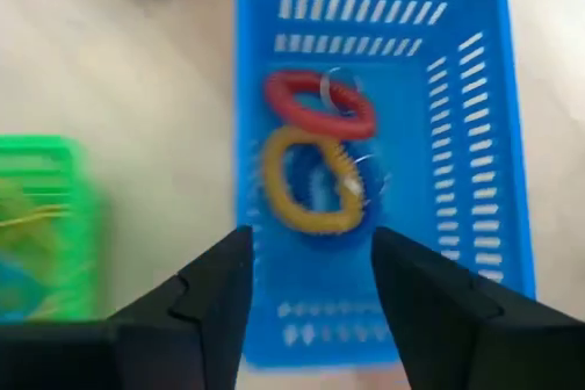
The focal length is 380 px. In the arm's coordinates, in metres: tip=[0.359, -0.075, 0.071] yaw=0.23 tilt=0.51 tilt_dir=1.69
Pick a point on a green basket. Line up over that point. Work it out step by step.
Green basket: pixel (36, 161)
Spot straight below the gripper: (292, 239)
Offset right in the image ≈ -0.104 m
Offset up in the image ≈ 0.030 m
Image right, in the arm's axes = (cos(yaw), sin(yaw)) = (cos(0.23), sin(0.23)) = (0.974, 0.228)
Image up, in the arm's axes = (-sin(yaw), cos(yaw)) = (-0.228, 0.974)
Move = offset right × image right + offset up × image up = -0.104 × (0.974, 0.228) + 0.030 × (-0.228, 0.974) = (-0.108, 0.006) m
Target = tip + move = (0.359, -0.075) + (-0.108, 0.006) = (0.251, -0.069) m
Length of the move = √((-0.108)² + 0.006²) = 0.108 m
Lined up before moving (within 0.02 m)? 0.108 ≥ 0.02, so no
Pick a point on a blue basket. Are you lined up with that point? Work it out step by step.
Blue basket: pixel (411, 28)
Spot straight below the gripper: (292, 239)
Offset right in the image ≈ 0.057 m
Offset up in the image ≈ 0.104 m
Image right, in the arm's axes = (cos(yaw), sin(yaw)) = (cos(0.23), sin(0.23)) = (0.974, 0.228)
Image up, in the arm's axes = (-sin(yaw), cos(yaw)) = (-0.228, 0.974)
Move = offset right × image right + offset up × image up = 0.057 × (0.974, 0.228) + 0.104 × (-0.228, 0.974) = (0.032, 0.114) m
Target = tip + move = (0.359, -0.075) + (0.032, 0.114) = (0.391, 0.039) m
Length of the move = √(0.032² + 0.114²) = 0.118 m
Lined up (within 0.02 m)? 0.118 ≥ 0.02, so no
